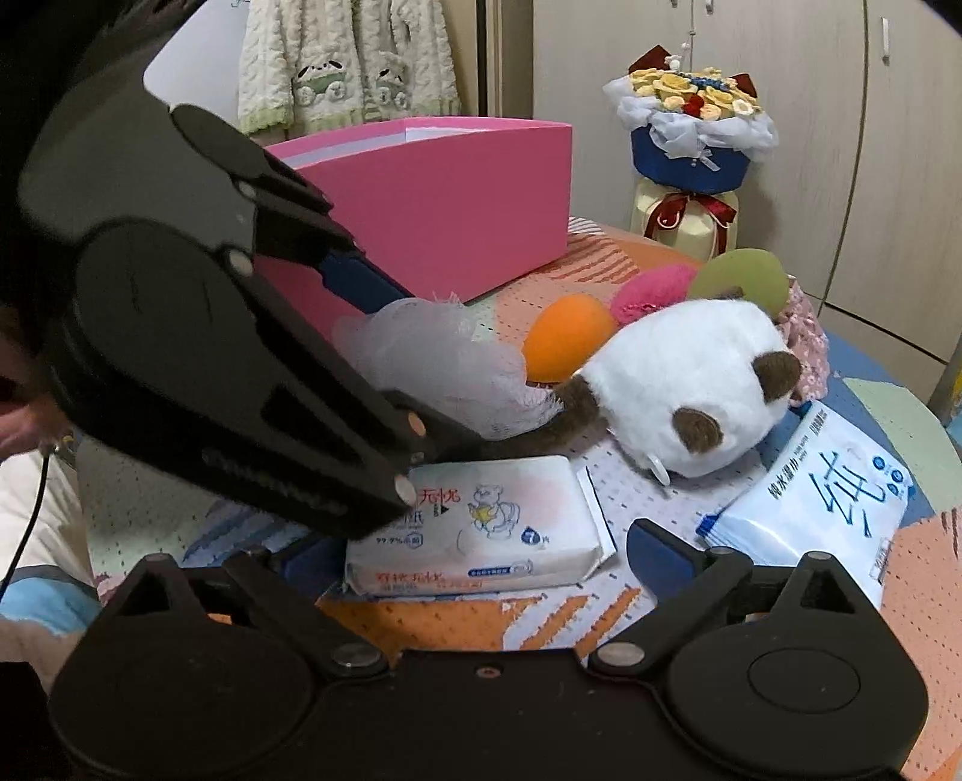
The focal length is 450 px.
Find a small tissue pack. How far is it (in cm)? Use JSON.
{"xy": [474, 529], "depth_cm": 13.5}
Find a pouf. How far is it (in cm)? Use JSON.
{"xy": [433, 366], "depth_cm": 14.9}
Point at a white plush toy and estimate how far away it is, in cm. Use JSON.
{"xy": [686, 384], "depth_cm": 14.1}
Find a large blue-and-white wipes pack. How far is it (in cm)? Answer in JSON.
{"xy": [811, 511], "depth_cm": 13.1}
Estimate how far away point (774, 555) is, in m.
0.122
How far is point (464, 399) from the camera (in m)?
0.151
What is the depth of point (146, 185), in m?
0.065
